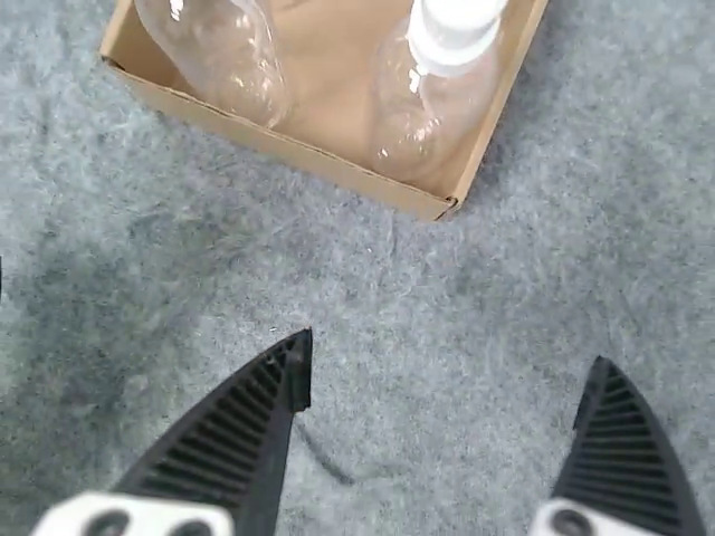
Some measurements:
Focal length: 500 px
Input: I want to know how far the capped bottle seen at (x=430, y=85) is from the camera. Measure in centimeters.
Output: around 15.3 cm
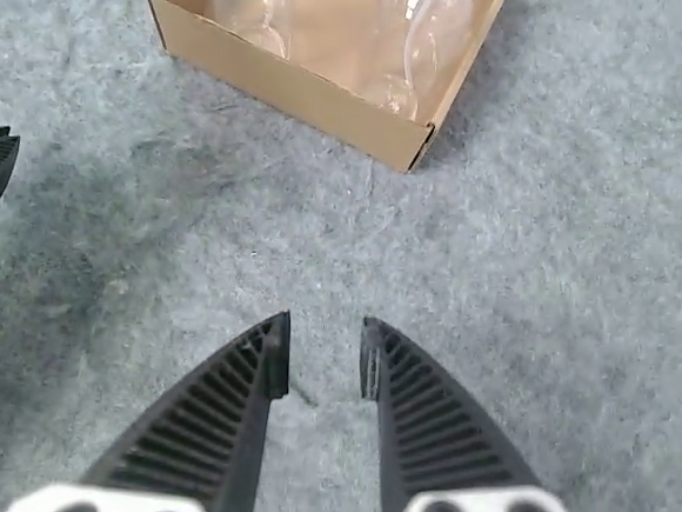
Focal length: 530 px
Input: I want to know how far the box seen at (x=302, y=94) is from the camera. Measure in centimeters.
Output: around 26.0 cm
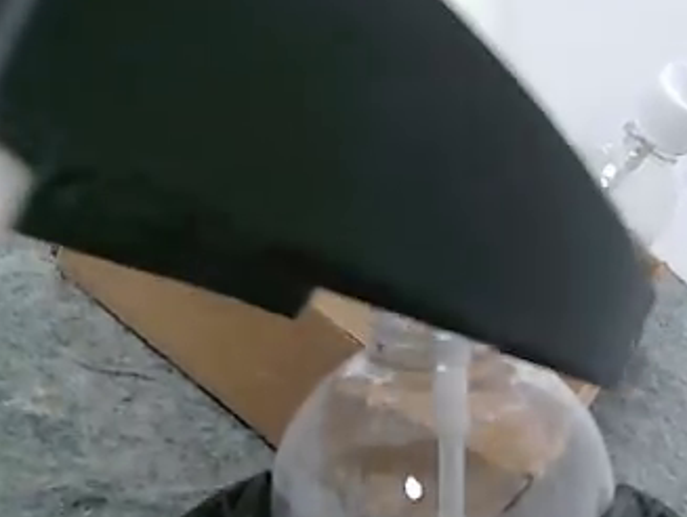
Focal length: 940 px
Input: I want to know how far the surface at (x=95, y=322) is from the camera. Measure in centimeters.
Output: around 27.1 cm
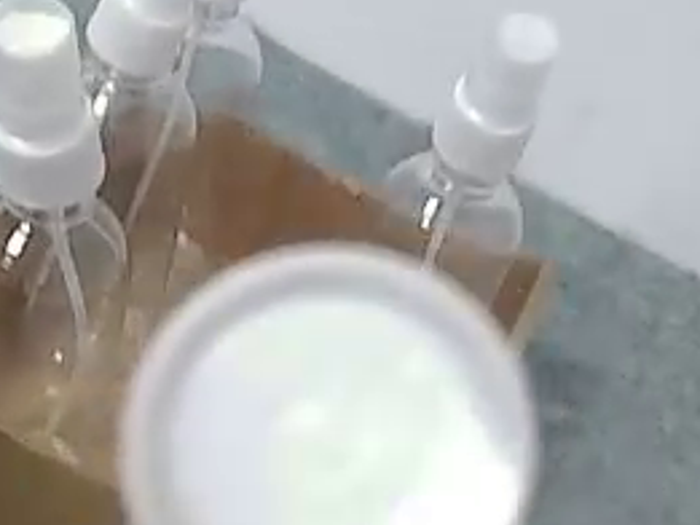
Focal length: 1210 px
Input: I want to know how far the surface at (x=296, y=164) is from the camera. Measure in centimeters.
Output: around 38.2 cm
